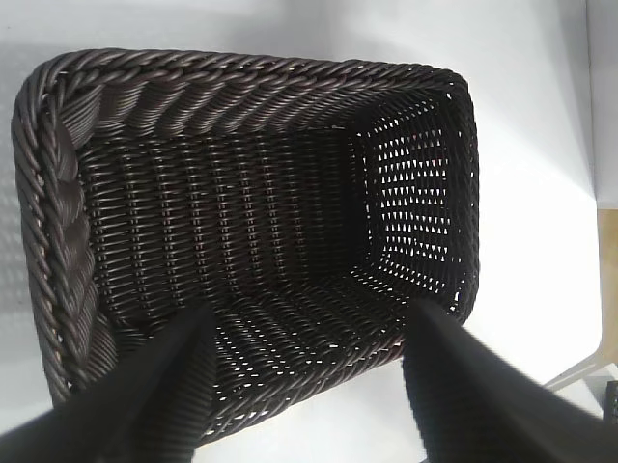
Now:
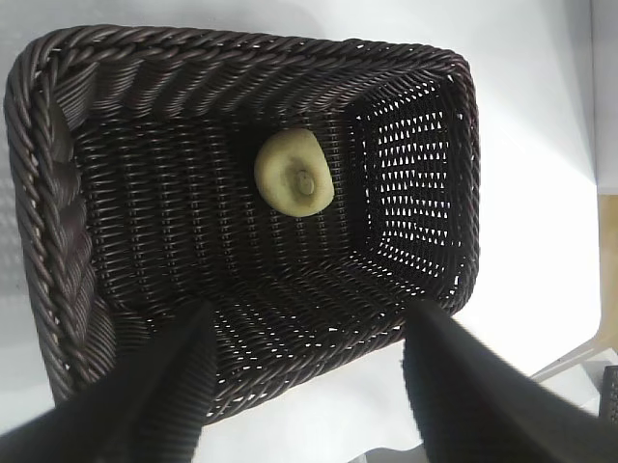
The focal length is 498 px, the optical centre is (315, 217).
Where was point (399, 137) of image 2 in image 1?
[399, 154]
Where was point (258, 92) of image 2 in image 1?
[260, 110]
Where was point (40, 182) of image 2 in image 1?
[45, 202]
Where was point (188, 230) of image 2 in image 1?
[190, 246]
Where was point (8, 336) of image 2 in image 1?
[10, 353]
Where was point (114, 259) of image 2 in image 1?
[116, 276]
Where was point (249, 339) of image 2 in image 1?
[250, 355]
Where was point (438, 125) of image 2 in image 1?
[438, 143]
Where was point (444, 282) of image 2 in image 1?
[445, 298]
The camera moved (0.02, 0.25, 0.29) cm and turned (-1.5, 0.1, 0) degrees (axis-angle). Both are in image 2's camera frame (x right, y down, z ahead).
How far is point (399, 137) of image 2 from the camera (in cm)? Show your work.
Same point in image 1: (399, 154)
Lens distortion: small
With the camera's turn undone = (399, 154) rotated by (1.5, -0.1, 0) degrees = (398, 141)
Shift in y = 141 - 137 = 4 px, too small to triangulate
Estimated depth ≈ 39.1 cm
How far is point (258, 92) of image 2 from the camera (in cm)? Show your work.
Same point in image 1: (260, 110)
Lens distortion: small
With the camera's turn undone = (260, 110) rotated by (1.5, -0.1, 0) degrees = (259, 96)
Shift in y = 96 - 92 = 4 px, too small to triangulate
Estimated depth ≈ 31.6 cm
